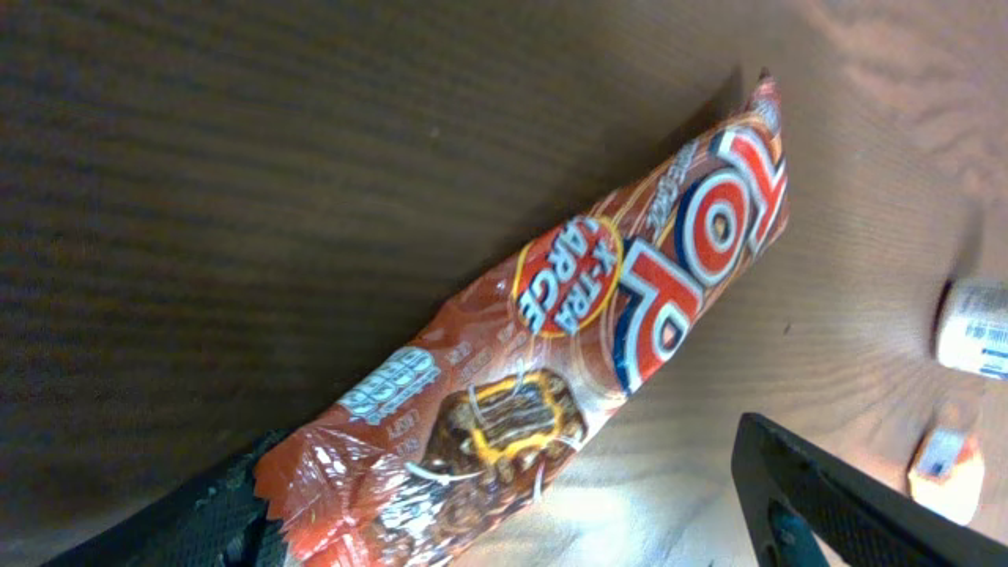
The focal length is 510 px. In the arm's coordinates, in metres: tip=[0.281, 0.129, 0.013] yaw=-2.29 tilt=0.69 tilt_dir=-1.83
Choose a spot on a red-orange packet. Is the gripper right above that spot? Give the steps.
Red-orange packet: pixel (438, 448)
Going straight down, the gripper lands at: (474, 452)
Offset right in the image: about -0.008 m
Offset up in the image: about 0.003 m
Image right, in the arm's axes = (cos(yaw), sin(yaw)) = (cos(-2.29), sin(-2.29)) = (-0.659, -0.752)
Image up, in the arm's axes = (-sin(yaw), cos(yaw)) = (0.752, -0.659)
Move = offset right * image right + offset up * image up = -0.008 * (-0.659, -0.752) + 0.003 * (0.752, -0.659) = (0.008, 0.004) m
New position = tip + move = (0.281, 0.129) + (0.008, 0.004) = (0.289, 0.133) m
Length of the move = sqrt(0.008^2 + 0.004^2) = 0.009 m
Lined up (within 0.02 m)? 0.009 < 0.02, so yes
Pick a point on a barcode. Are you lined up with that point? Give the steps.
Barcode: pixel (988, 333)
Going straight down, the gripper lands at: (474, 452)
Offset right in the image: about 0.418 m
Offset up in the image: about -0.033 m (measured in the arm's xy plane; from this camera angle, the point appears above the landing spot)
Image right, in the arm's axes = (cos(yaw), sin(yaw)) = (cos(-2.29), sin(-2.29)) = (-0.659, -0.752)
Image up, in the arm's axes = (-sin(yaw), cos(yaw)) = (0.752, -0.659)
Move = offset right * image right + offset up * image up = 0.418 * (-0.659, -0.752) + (-0.033) * (0.752, -0.659) = (-0.300, -0.293) m
New position = tip + move = (0.281, 0.129) + (-0.300, -0.293) = (-0.019, -0.164) m
Length of the move = sqrt((-0.300)^2 + (-0.293)^2) = 0.419 m
Lined up (within 0.02 m)? 0.419 >= 0.02, so no
